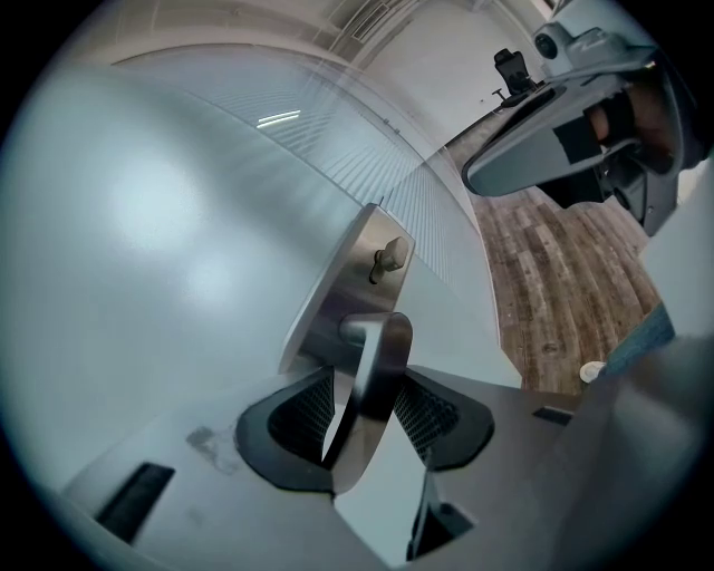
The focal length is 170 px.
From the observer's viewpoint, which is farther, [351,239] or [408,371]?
[351,239]

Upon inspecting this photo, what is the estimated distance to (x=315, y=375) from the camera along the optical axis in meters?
0.082

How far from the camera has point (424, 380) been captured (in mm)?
71

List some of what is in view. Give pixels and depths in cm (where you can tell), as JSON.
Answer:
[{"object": "desk chair", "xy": [511, 68]}, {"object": "thumb-turn knob", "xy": [386, 261], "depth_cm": 12.5}, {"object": "lever handle", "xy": [368, 379], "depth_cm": 7.7}]

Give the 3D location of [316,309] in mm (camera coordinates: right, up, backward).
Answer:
(-31, -18, -114)

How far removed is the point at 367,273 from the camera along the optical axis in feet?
0.422

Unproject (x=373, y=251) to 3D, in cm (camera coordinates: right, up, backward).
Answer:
(1.0, 2.6, -13.2)

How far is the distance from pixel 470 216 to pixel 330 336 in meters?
1.709

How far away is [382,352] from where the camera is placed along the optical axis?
0.263 feet

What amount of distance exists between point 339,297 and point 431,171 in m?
1.378

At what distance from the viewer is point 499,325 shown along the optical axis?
86.3cm

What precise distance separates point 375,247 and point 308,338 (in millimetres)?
86

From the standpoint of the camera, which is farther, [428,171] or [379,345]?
[428,171]

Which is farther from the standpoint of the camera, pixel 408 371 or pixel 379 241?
pixel 379 241

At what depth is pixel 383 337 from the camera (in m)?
0.083

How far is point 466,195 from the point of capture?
1752 mm

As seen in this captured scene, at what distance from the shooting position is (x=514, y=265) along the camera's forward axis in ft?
3.113

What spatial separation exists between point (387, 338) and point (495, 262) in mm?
1466
